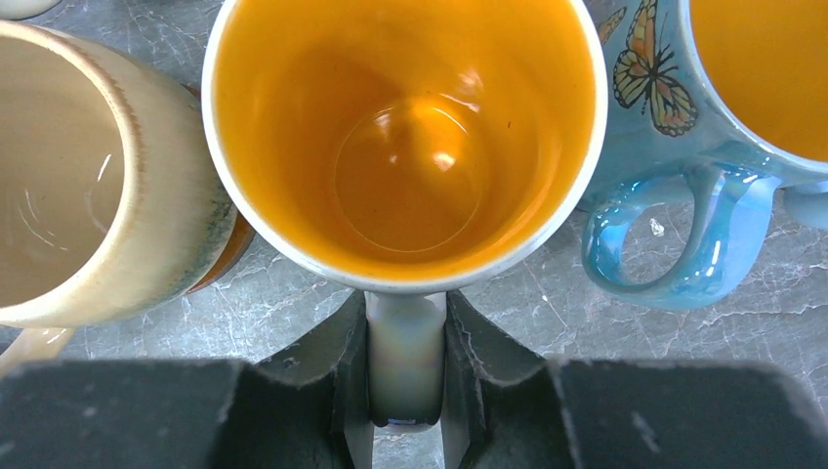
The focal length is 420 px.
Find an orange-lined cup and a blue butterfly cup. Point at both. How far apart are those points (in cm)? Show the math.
Orange-lined cup: at (405, 147), depth ≈ 15.5 cm
Blue butterfly cup: at (664, 88), depth ≈ 11.5 cm
Offset across the image ≈ 7.2 cm
Depth offset = 15.5 - 11.5 = 4.0 cm
Straight-line distance = sqrt(offset across the image^2 + depth offset^2) = sqrt(7.2^2 + 4.0^2) = 8.2 cm
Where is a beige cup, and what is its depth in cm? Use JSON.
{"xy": [78, 176], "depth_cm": 18.5}
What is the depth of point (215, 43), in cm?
9.0
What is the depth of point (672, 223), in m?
0.223
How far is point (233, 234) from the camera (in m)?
0.184
